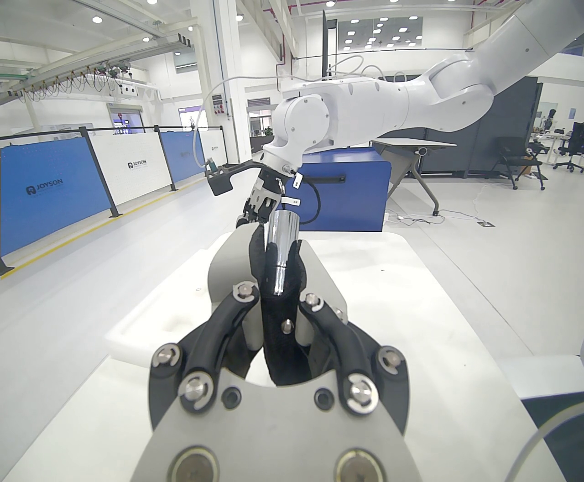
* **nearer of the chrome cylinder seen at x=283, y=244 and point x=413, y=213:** The chrome cylinder seen at x=283, y=244
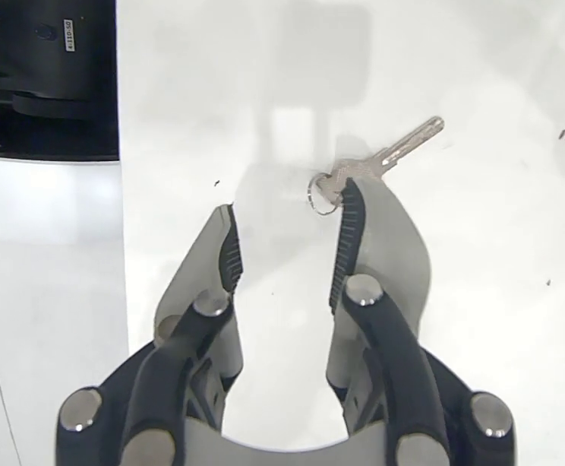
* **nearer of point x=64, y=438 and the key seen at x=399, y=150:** Point x=64, y=438
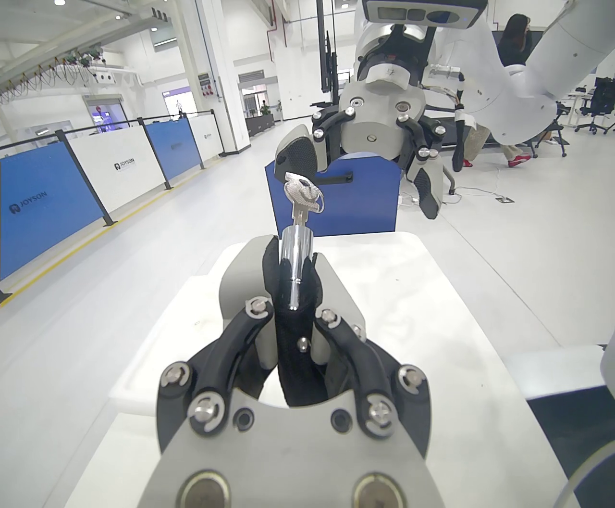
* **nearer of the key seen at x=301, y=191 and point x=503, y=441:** The key seen at x=301, y=191
